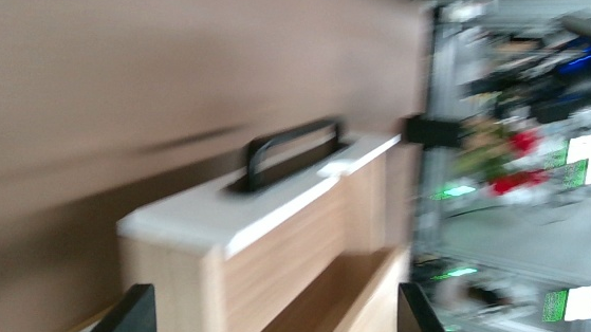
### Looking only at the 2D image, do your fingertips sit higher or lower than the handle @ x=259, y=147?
lower

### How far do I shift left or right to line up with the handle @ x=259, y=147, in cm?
2.6 to the left

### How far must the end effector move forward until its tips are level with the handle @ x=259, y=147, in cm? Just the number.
17.9

